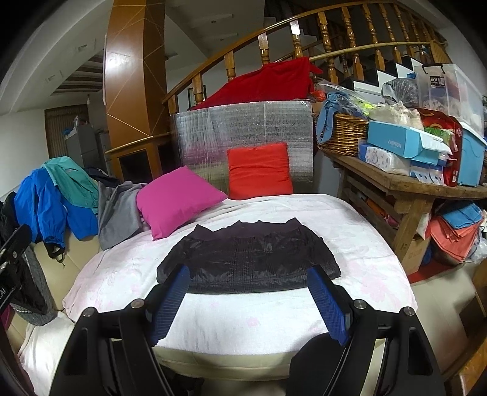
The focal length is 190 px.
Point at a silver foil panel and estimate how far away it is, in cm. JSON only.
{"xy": [244, 127], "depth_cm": 117.8}
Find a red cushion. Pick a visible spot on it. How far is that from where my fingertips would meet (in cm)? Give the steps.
Where the fingertips would meet: at (248, 265), depth ~ 12.9 cm
Red cushion: at (259, 173), depth ~ 115.2 cm
Forward = object depth - fingertip depth = 115.2 - 12.9 = 102.3 cm
Right of the fingertips ~ 7.9 cm
Down from the fingertips ~ -28.8 cm
Distance = sqrt(forward**2 + right**2 + down**2) = sqrt(102.3**2 + 7.9**2 + (-28.8)**2) = 106.6 cm
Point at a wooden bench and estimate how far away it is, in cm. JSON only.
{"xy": [405, 183], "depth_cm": 47.1}
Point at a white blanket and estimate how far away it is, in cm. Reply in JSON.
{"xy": [244, 314], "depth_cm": 42.1}
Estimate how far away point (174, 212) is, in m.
0.785
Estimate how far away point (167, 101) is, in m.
1.140
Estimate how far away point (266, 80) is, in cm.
101.2
